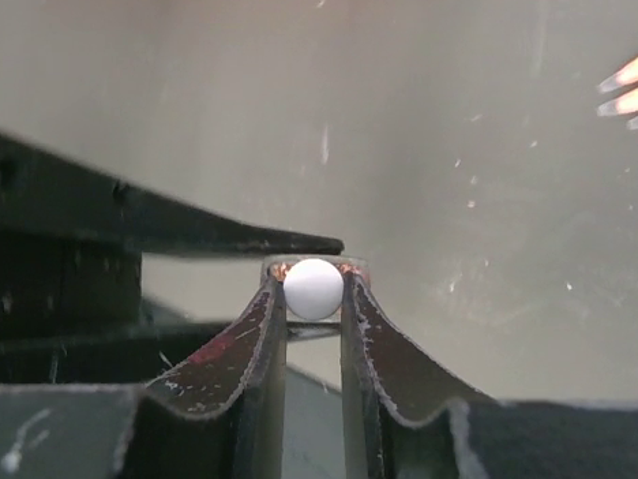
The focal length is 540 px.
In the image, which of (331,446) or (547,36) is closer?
(547,36)

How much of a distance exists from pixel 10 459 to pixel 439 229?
36.7 cm

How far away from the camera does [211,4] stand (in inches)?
18.00

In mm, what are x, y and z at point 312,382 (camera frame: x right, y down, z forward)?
(-5, 112, 425)

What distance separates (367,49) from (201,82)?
0.153 metres

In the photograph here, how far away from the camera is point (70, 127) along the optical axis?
1.730 ft

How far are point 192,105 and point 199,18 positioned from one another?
7.7 cm

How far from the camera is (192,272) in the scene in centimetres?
47.2

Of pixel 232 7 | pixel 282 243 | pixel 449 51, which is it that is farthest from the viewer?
pixel 232 7

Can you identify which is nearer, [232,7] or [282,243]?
[282,243]

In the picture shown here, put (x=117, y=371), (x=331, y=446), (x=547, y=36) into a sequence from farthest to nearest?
(x=331, y=446), (x=547, y=36), (x=117, y=371)

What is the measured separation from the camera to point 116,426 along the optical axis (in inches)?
1.35

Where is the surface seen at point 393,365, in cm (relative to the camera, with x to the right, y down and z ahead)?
(1.2, 2.1, 8.9)

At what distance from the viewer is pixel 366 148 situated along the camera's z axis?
0.405 m

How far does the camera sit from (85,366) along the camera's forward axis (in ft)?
0.439

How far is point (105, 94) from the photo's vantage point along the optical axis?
0.508 m

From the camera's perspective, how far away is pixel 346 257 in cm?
39.4

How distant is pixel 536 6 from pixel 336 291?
31.3cm

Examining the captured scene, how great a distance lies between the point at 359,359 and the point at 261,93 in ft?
1.245

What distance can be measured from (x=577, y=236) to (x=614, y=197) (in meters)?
0.034

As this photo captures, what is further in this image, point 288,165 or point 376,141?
point 288,165

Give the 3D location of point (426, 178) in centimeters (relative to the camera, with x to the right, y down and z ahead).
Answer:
(7.8, -4.5, 38.7)

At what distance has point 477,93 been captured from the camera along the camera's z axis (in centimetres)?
37.0
